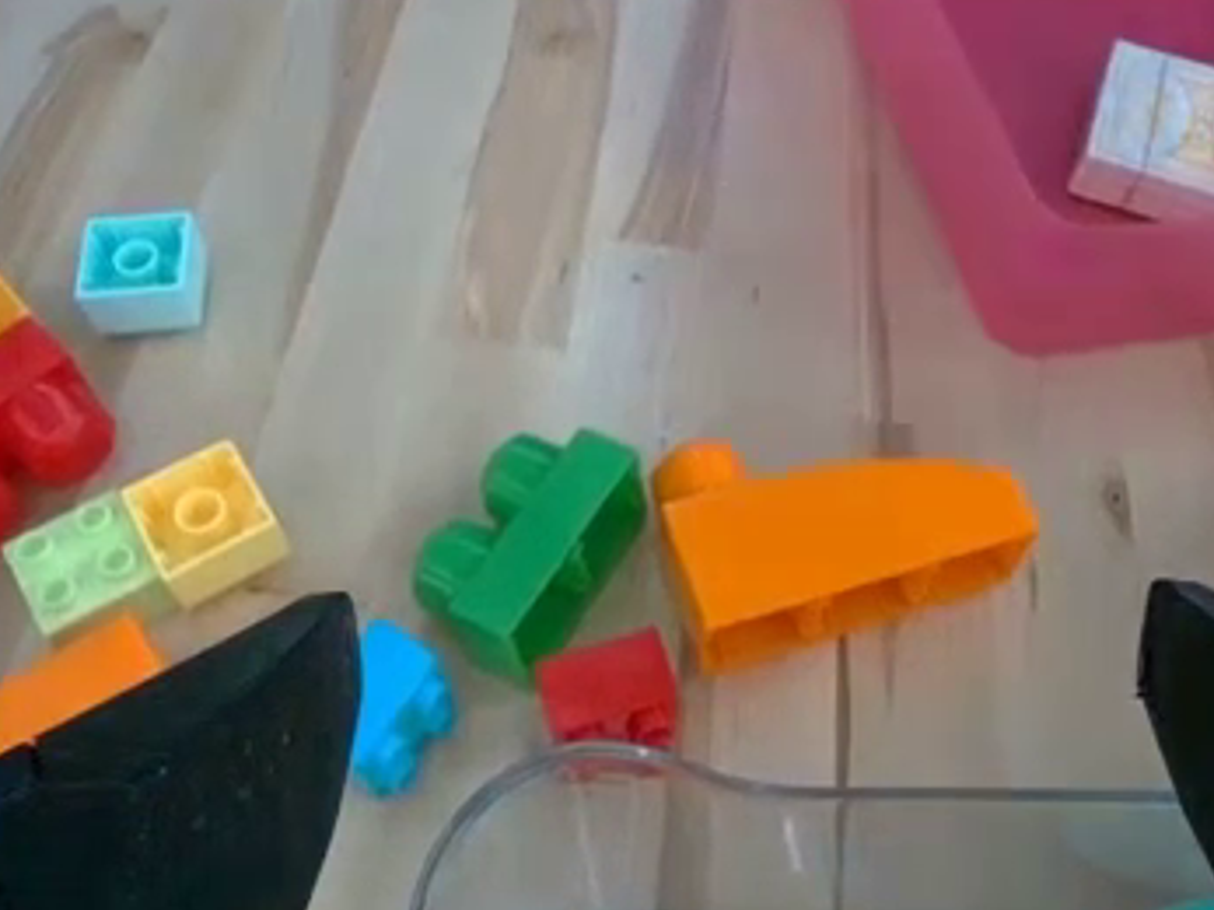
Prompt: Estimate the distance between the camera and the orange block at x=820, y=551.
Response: 29.6 centimeters

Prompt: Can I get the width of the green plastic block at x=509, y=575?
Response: 4.1 centimeters

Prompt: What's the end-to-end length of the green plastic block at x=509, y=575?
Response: 6.7 centimeters

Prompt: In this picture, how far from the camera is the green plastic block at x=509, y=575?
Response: 28.8 centimeters

